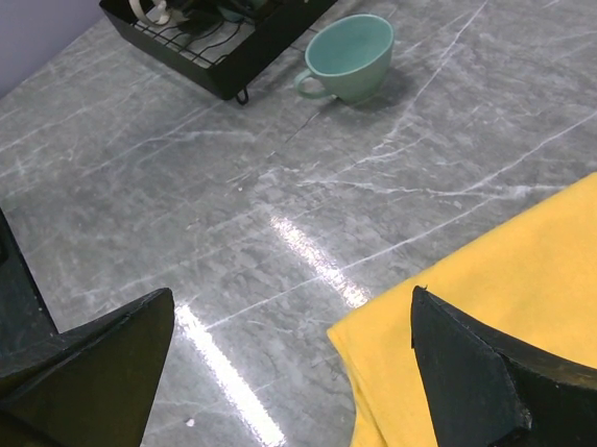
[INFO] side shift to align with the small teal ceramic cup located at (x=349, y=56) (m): right: 0.05
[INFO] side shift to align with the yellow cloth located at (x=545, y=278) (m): right: 0.18
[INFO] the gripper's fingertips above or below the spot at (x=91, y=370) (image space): above
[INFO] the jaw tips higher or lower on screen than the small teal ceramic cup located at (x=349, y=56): lower
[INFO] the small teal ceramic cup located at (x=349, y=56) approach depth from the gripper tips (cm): 39
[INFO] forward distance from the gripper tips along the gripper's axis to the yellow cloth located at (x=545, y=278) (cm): 10
